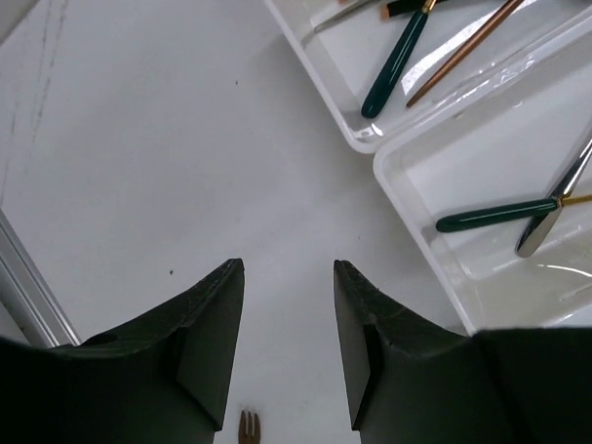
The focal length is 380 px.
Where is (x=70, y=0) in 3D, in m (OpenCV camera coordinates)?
(-0.221, -0.217, 0.375)

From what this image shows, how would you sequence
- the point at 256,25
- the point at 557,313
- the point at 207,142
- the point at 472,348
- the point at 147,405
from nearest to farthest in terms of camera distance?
the point at 472,348 → the point at 147,405 → the point at 557,313 → the point at 256,25 → the point at 207,142

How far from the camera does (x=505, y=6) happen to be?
0.271 meters

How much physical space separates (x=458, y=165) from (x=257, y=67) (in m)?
0.188

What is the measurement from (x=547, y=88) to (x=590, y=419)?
0.309 meters

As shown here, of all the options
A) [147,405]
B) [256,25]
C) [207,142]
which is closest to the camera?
[147,405]

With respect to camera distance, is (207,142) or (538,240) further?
(207,142)

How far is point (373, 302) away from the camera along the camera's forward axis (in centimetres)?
9.6

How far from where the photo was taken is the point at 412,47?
28.6cm

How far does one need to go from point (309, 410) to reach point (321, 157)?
24.2 cm

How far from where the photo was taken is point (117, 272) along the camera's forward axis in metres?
0.407

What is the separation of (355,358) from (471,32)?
282 millimetres

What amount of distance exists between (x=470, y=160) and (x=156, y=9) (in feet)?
1.013

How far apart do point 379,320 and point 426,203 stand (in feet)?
0.784

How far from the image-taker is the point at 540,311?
29.8 centimetres

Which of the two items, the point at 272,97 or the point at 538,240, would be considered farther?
the point at 272,97

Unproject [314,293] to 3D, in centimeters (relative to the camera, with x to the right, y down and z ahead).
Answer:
(1.7, 6.5, 35.0)

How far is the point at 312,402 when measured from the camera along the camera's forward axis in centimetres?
36.6

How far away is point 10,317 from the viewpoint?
0.495 meters

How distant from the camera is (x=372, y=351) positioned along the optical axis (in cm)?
7.1

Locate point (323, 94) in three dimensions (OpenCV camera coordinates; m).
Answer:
(0.016, -0.077, 0.231)

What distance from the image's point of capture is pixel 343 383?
0.354m

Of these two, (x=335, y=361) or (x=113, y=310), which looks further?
(x=113, y=310)
